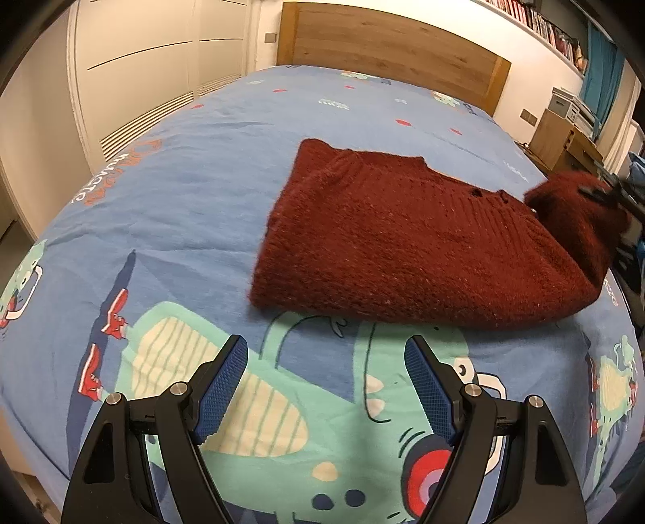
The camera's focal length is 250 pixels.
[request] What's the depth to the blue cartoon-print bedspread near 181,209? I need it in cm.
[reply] About 24.4 cm.
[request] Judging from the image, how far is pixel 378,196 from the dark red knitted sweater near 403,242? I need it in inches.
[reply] About 2.6 in.
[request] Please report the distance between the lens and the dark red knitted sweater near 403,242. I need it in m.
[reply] About 0.191 m.
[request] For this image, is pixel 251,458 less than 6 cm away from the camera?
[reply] No.
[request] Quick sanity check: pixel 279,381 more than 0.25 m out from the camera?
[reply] No.
